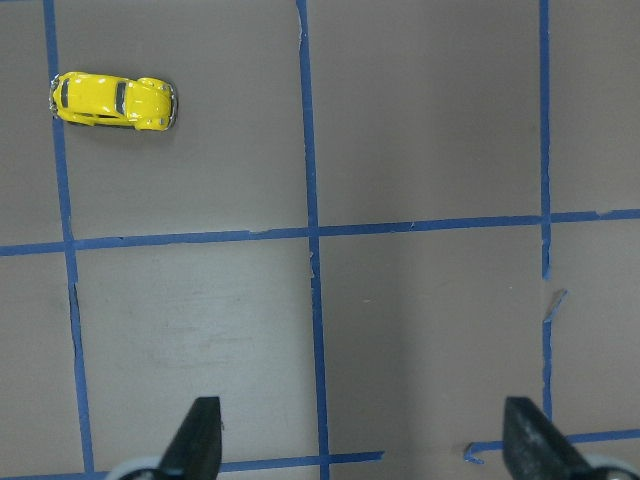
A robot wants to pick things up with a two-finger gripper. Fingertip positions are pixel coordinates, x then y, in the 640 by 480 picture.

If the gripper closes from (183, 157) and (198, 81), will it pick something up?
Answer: No

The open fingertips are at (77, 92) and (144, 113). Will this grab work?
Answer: No

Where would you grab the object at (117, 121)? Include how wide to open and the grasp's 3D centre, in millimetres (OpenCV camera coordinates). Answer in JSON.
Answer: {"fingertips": [[110, 137], [112, 68]], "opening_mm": 66, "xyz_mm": [-206, -131, 445]}

